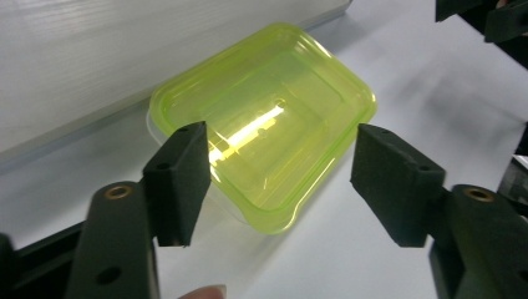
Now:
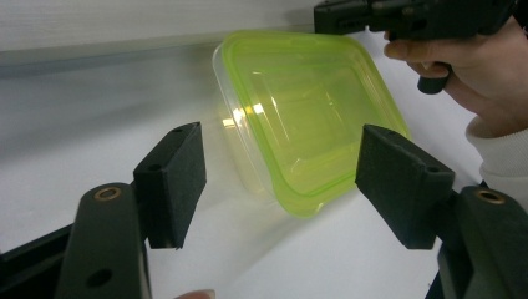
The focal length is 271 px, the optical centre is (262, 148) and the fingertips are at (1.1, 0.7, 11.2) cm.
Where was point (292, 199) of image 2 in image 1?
[266, 218]
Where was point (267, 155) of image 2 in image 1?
[225, 186]
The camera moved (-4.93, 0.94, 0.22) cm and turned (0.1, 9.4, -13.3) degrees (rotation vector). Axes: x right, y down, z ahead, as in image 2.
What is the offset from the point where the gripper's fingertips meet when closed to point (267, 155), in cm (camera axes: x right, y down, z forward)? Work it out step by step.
In image 1: (225, 186)
Lens distortion: small
With the camera's turn undone = (225, 186) rotated by (-0.1, -9.4, 13.3) degrees = (170, 173)
Parallax in x = 170 - 267 = -97 px
Pixels from centre = 170 - 262 = -92 px
Depth = (focal length · move right - pixels from centre · move ahead) / parallax = (271 · (-4.93) - (-92) · 0.22) / (-97) = (-1336.03 - (-20.24)) / (-97) = -1315.79 / (-97) = 13.6 cm
Right of the camera = (x - centre x) · depth / focal length = (267 - 262) · 13.6 / 271 = 0.3 cm
Down from the camera = (y - centre y) · depth / focal length = (155 - 148) · 13.6 / 271 = 0.4 cm
Offset = (right, down, depth) - fingertips = (0.3, 0.4, 13.6) - (1.1, 0.7, 11.2) = (-0.8, -0.3, 2.4) cm
If I closed now, would that point be between the fingertips? no
